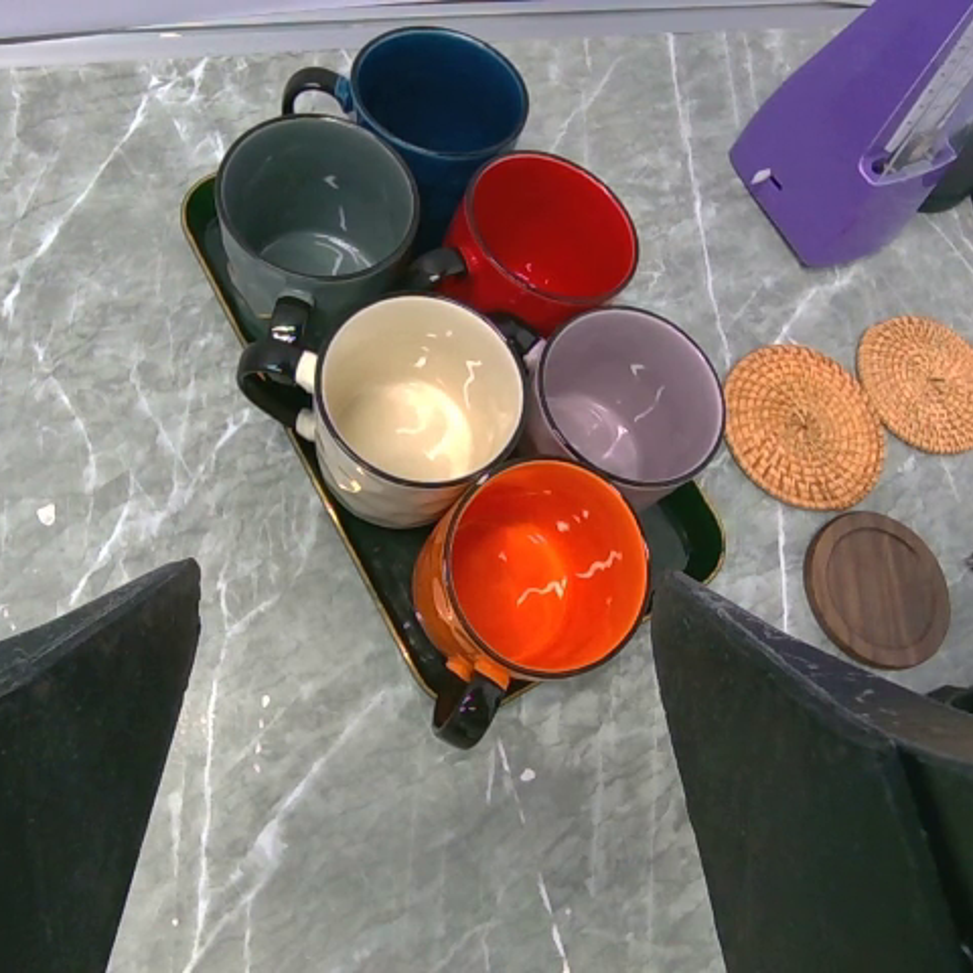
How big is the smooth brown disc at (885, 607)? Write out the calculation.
Real span ≈ 8.8 cm
Opposite edges: (840, 517), (914, 664)
Span in pixels = √((914 - 840)² + (664 - 517)²) = 165 px
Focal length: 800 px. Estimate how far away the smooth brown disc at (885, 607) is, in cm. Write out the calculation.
Distance from the camera = focal length · real span / span in pixels = 800 · 8.8 / 165 = 42.7 cm
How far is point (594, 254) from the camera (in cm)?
40.3
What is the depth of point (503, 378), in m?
0.346
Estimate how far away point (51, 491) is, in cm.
37.5
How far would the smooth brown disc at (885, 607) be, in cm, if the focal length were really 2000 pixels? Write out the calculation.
Distance from the camera = focal length · real span / span in pixels = 2000 · 8.8 / 165 = 106.7 cm
